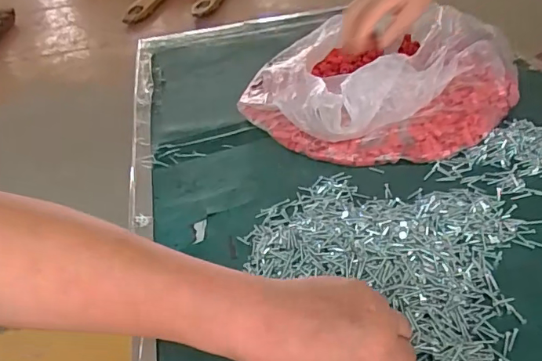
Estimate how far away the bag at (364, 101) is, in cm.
63.1
